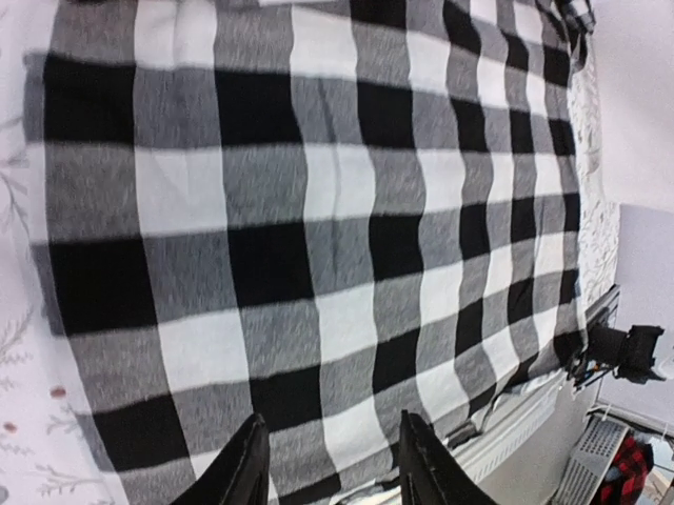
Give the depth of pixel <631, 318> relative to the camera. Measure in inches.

22.9 inches.

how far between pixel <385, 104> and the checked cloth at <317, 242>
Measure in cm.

8.9 centimeters.

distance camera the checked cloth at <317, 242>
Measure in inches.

7.2 inches.

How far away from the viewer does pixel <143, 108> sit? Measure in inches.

5.2 inches.

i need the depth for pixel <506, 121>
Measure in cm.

26.0 centimeters.

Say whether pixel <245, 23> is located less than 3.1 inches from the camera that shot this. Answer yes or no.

No.

